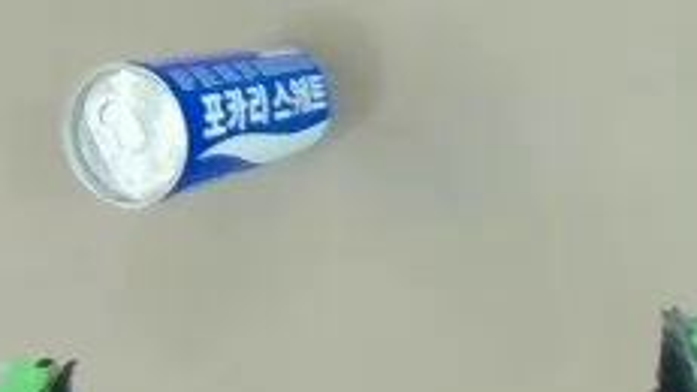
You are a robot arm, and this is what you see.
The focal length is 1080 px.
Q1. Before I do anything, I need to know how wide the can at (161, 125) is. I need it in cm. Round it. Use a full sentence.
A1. To fit around the can at (161, 125), the fingers should spread 5 cm.

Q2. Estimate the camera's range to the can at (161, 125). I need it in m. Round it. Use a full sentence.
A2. The z-distance from the camera to the can at (161, 125) is 0.37 m.

